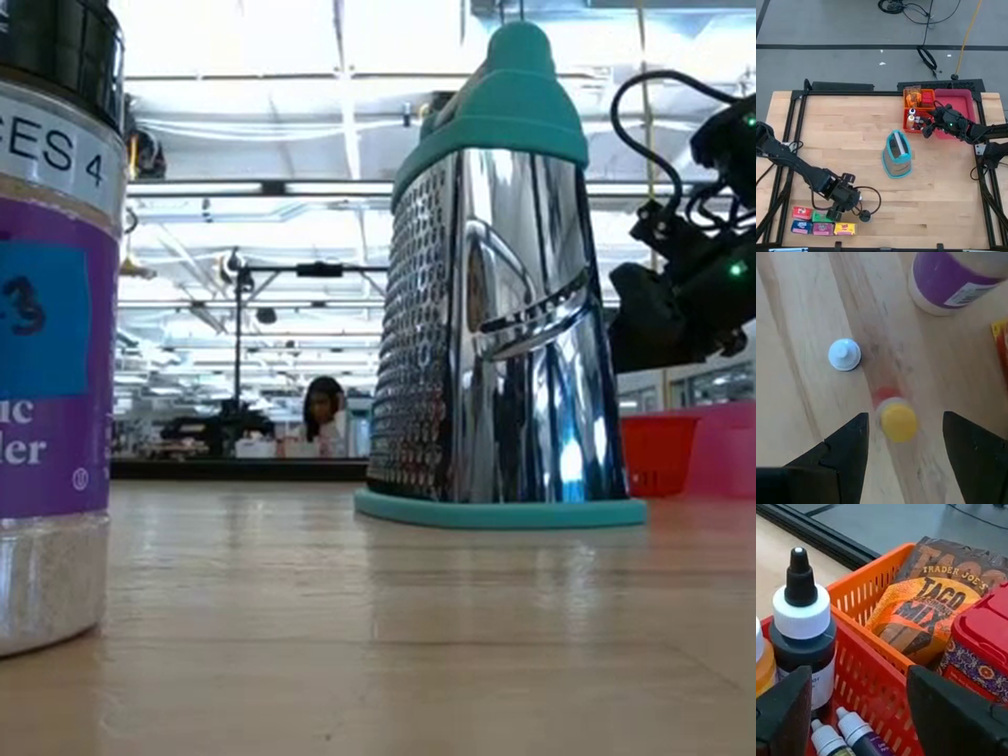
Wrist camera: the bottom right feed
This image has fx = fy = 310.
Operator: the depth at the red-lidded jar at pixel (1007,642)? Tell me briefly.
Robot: It's 15.6 cm away.
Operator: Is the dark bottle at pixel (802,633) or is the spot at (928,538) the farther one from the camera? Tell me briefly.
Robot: The spot at (928,538) is further away.
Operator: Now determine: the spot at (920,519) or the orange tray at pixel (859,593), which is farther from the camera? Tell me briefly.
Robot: My answer is the spot at (920,519).
